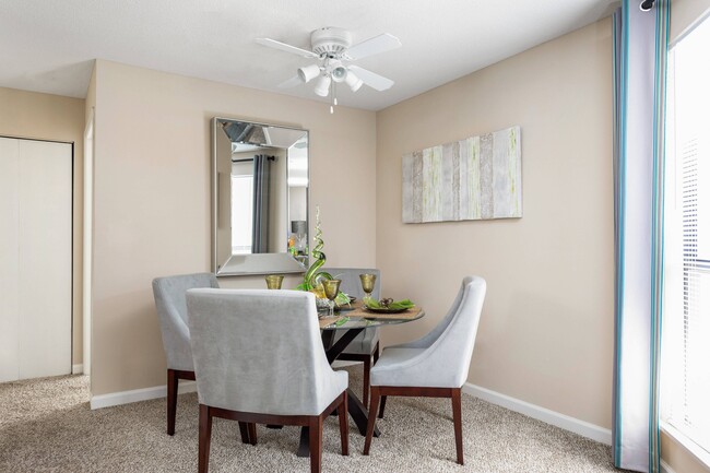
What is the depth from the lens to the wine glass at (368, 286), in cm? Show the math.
Edges: (367, 273), (367, 299)
True size across the line of sight ≈ 16.4 cm
Size in pixels = 299 - 273 = 26 px
Focal length ≈ 470 px
Depth = focal length × true size / size in pixels = 470 × 16.4 / 26 = 296.5 cm
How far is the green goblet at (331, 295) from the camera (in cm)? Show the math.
Edges: (327, 279), (334, 312)
True size across the line of sight ≈ 19.0 cm
Size in pixels = √((334 - 327)² + (312 - 279)²) = 34 px
Depth = focal length × true size / size in pixels = 470 × 19.0 / 34 = 262.6 cm
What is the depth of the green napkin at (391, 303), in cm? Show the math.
Edges: (364, 303), (414, 305)
True size across the line of sight ≈ 29.3 cm
Size in pixels = √((414 - 364)² + (305 - 303)²) = 50 px
Depth = focal length × true size / size in pixels = 470 × 29.3 / 50 = 275.4 cm
